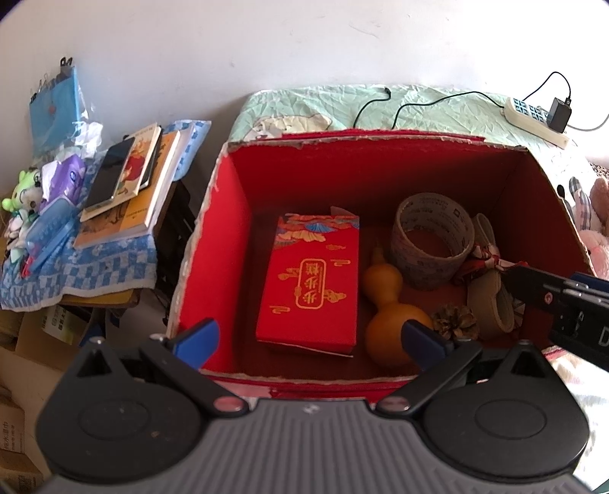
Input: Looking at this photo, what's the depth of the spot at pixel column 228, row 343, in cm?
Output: roughly 21.5 centimetres
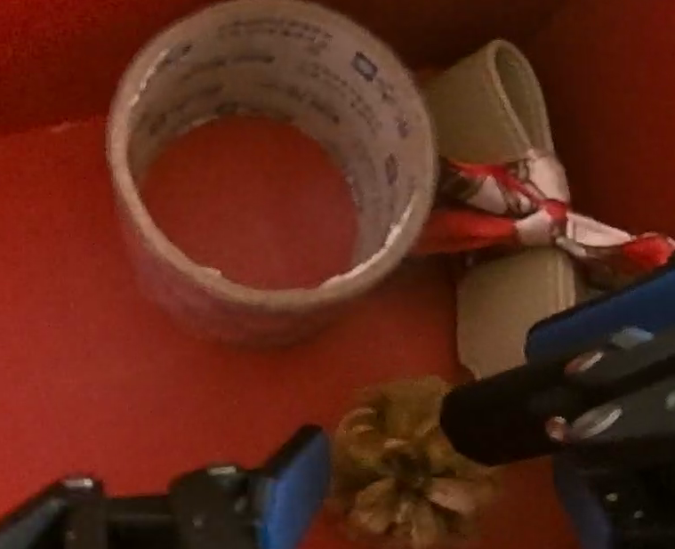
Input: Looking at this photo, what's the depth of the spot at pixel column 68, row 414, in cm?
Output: roughly 18.0 centimetres
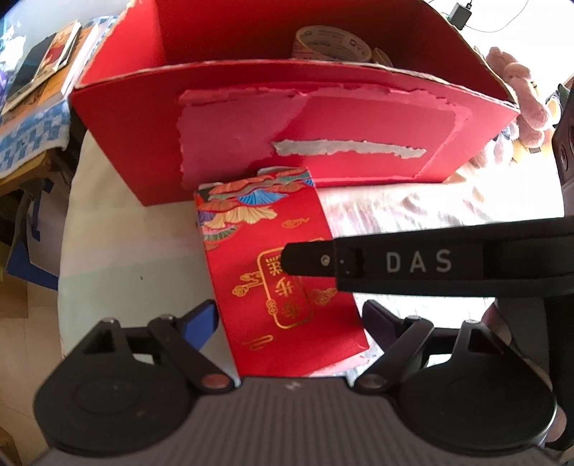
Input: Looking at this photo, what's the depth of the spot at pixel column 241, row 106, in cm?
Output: roughly 11.9 centimetres
